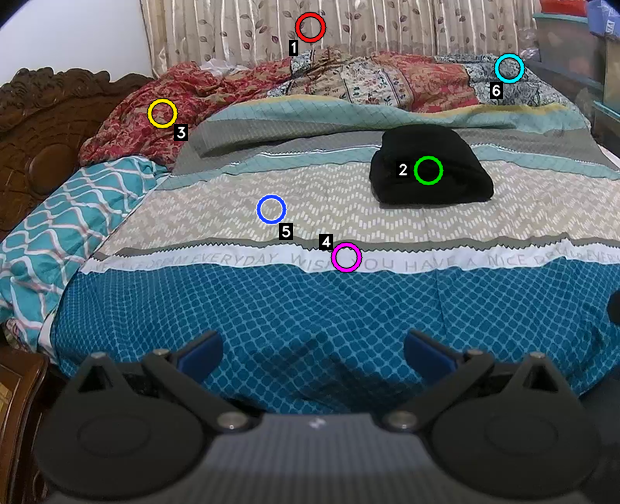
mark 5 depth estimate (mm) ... 461
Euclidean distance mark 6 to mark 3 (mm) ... 1206
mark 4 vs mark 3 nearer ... mark 4
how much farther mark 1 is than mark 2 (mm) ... 574
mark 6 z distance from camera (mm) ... 661
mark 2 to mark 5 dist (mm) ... 259
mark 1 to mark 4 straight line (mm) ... 1249
